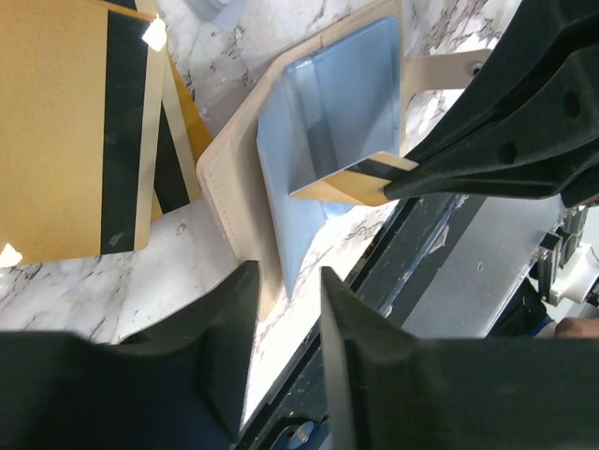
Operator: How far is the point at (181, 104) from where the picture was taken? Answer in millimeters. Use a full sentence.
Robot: The depth of the point at (181, 104) is 142 mm.
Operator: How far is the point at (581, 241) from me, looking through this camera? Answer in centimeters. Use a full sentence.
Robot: The range from the camera to the point at (581, 241) is 89.0 cm.
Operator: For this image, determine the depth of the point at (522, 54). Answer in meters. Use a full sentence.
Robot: Looking through the camera, the point at (522, 54) is about 0.115 m away.
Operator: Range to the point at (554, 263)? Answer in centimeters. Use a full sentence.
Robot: The depth of the point at (554, 263) is 77.4 cm.
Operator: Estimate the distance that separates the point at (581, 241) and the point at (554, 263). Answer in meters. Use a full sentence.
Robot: From the point at (581, 241) to the point at (554, 263) it is 0.193 m.
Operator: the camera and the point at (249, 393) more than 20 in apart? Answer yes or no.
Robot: no
